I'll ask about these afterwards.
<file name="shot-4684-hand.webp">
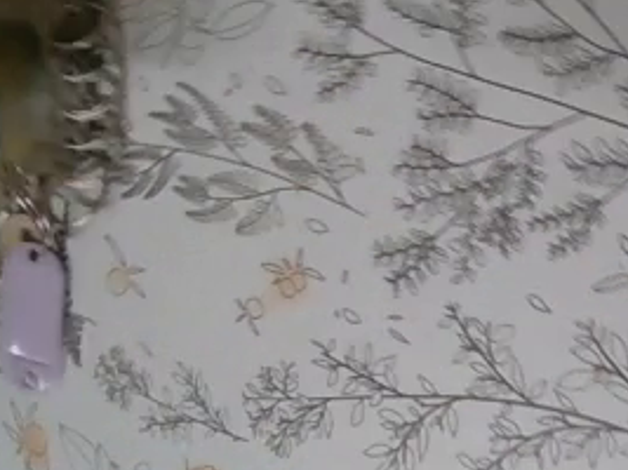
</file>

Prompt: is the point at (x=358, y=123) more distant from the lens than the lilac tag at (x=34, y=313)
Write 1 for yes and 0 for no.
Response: 0

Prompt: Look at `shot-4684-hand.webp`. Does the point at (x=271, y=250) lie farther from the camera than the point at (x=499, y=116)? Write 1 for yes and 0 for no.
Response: 1

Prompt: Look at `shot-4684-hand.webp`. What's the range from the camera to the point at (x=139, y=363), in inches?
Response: around 10.8 inches

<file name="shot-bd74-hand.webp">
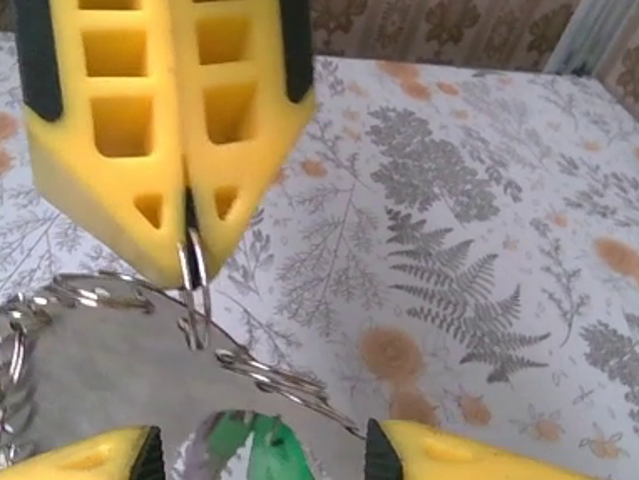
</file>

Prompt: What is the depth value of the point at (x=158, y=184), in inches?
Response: around 4.3 inches

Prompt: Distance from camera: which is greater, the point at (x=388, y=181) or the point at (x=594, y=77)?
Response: the point at (x=594, y=77)

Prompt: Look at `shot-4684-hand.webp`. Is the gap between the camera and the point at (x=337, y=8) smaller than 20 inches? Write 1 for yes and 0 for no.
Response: 1

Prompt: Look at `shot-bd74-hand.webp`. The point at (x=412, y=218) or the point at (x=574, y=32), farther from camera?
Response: the point at (x=574, y=32)

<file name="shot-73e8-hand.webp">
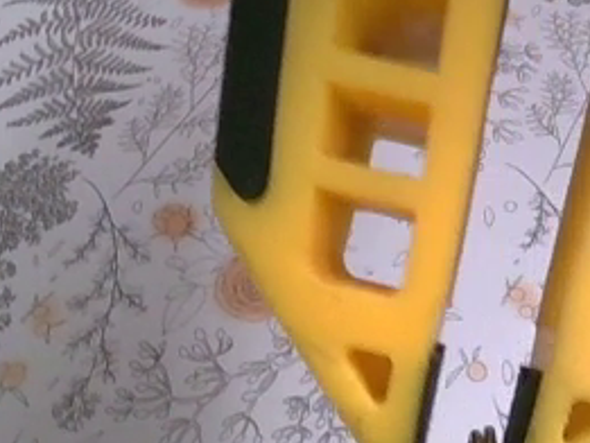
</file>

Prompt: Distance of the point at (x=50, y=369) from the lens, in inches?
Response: around 15.1 inches

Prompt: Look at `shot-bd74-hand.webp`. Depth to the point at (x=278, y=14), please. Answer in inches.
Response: around 4.6 inches

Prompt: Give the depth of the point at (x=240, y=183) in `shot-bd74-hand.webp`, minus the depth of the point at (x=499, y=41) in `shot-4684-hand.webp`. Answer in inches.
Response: -3.1 inches

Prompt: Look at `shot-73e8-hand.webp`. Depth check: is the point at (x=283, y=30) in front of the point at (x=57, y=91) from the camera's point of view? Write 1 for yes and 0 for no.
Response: 1

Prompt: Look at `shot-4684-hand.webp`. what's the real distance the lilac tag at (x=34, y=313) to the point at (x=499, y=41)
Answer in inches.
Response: around 6.8 inches

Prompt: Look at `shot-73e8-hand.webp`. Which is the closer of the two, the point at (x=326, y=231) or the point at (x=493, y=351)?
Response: the point at (x=326, y=231)

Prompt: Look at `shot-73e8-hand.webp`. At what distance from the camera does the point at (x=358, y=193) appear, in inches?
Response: around 3.6 inches

